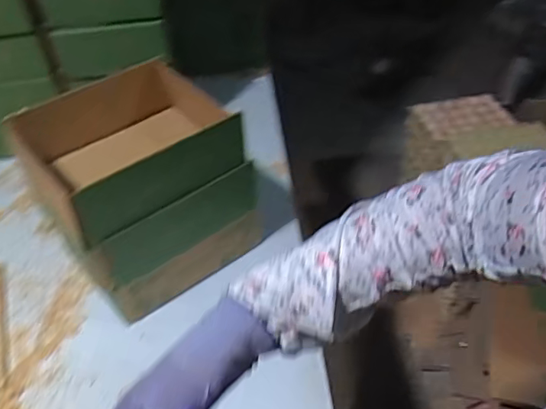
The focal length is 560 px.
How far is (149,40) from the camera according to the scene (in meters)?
1.065

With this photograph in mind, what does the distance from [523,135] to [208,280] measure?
121.3cm

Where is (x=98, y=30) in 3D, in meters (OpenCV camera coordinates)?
(-0.314, -0.315, 1.021)

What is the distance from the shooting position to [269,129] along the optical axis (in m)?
1.397

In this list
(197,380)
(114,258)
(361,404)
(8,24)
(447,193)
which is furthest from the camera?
(361,404)

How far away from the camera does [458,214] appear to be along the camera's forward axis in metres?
0.402

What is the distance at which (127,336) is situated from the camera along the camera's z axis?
2.709 ft

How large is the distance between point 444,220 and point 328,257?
8.9cm

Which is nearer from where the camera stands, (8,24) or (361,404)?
(8,24)

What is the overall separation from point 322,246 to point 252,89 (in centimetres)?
101.1

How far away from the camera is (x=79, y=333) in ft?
2.695

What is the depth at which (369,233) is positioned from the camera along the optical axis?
412mm

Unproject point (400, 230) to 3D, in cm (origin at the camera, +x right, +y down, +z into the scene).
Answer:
(9.3, 1.9, 40.9)

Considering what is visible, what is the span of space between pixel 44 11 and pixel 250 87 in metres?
0.522

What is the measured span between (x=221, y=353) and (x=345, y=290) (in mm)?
100

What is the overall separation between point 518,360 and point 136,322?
0.794 m

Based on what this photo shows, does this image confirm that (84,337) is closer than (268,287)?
No

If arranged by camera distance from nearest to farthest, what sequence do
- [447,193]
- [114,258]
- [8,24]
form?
[447,193]
[114,258]
[8,24]

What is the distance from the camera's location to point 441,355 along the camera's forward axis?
1.621 m

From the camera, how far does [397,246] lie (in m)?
0.409

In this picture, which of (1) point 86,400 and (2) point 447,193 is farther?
(1) point 86,400

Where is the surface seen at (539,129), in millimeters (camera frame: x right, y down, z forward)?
(797, -225, 1660)

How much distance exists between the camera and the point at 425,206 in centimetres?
41.2
